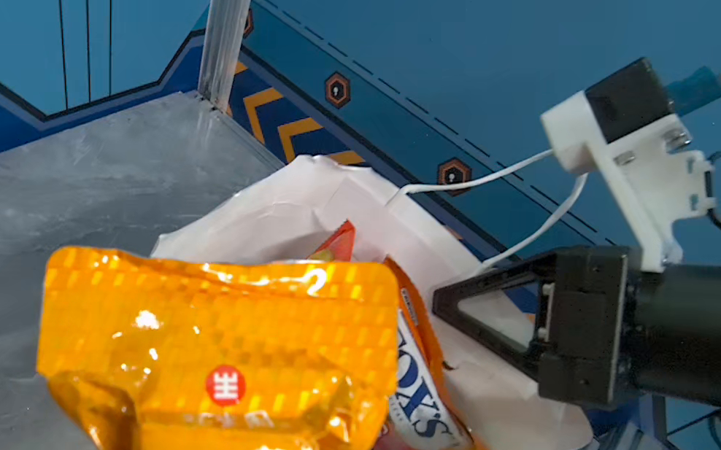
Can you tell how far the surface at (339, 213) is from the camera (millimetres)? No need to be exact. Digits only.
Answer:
351
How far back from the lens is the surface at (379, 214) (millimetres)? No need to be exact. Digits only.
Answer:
338
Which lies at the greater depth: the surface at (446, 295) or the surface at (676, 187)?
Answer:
surface at (446, 295)
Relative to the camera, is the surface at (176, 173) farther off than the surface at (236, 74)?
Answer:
No
